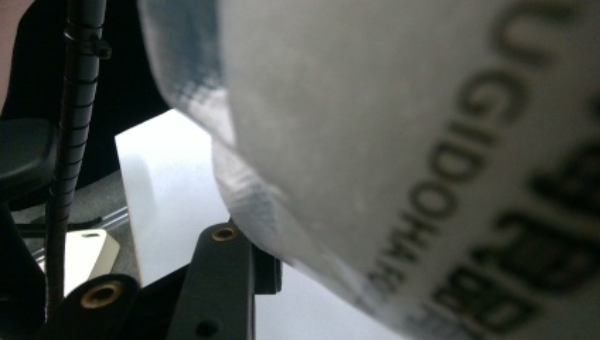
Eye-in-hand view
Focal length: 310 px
**Question:** Which of pixel <98, 187> and pixel <174, 223> is at the front, depth-wise? Tell me briefly.
**Answer:** Pixel <174, 223> is closer to the camera.

**Question:** Guess how far pixel <263, 315> is from the lens. No need to be exact. Tell me briefly.
**Answer:** Its depth is about 20 cm.

**Question:** Compute the norm of the vector from pixel <98, 187> to pixel <38, 241>. No need to be exact. Tell me briefly.
**Answer:** Close to 29 cm.

**Question:** Guess how far pixel <170, 116> is from the lens. No need to be exact. Tell me briefly.
**Answer:** Close to 38 cm.

**Question:** I'm checking: pixel <14, 191> further than 44 cm from the camera?
**Answer:** No.

**Question:** How far away does pixel <184, 251> sit from the point where this was shot? No need to be exact. Tell me briefly.
**Answer:** It's about 25 cm away.

